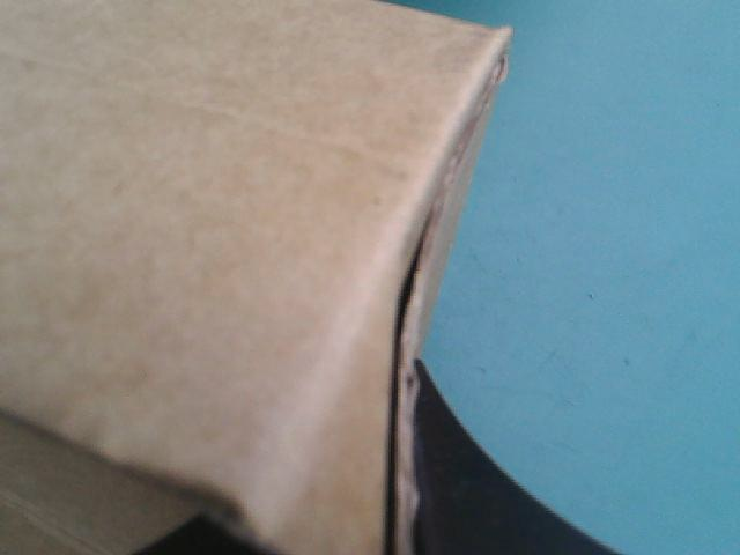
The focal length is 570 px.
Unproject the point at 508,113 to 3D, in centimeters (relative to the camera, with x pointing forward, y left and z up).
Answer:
(33.6, -8.2, 8.0)

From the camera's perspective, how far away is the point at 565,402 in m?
0.286

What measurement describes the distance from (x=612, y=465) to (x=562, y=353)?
0.056m

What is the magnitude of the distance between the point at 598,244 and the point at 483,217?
6.2 cm

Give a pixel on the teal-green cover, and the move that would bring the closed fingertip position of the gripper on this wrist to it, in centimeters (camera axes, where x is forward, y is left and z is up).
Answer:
(613,231), offset (19.0, -13.2, 4.2)

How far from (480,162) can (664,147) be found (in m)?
0.105

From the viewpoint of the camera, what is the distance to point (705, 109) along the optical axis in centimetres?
33.5

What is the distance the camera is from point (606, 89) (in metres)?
0.340

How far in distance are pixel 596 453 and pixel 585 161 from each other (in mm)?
157

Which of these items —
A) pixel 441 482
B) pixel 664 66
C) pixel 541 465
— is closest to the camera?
pixel 441 482

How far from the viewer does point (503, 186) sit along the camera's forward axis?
32.2cm

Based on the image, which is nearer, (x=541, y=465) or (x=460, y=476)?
(x=460, y=476)

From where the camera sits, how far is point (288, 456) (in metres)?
0.073

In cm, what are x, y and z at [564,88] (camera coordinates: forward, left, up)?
(34.1, -11.6, 9.6)

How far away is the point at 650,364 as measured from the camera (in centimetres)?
29.1

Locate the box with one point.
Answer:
(207, 231)

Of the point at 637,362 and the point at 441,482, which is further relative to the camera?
the point at 637,362

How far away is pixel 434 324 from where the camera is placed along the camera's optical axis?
0.980 ft

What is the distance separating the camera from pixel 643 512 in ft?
0.892
